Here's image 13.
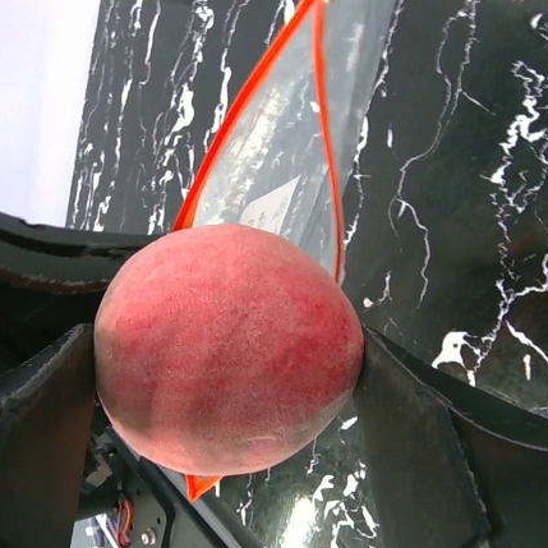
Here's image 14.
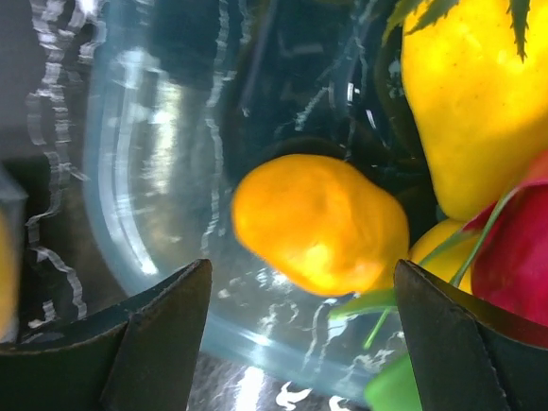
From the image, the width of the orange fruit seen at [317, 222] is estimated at 3.2 inches.
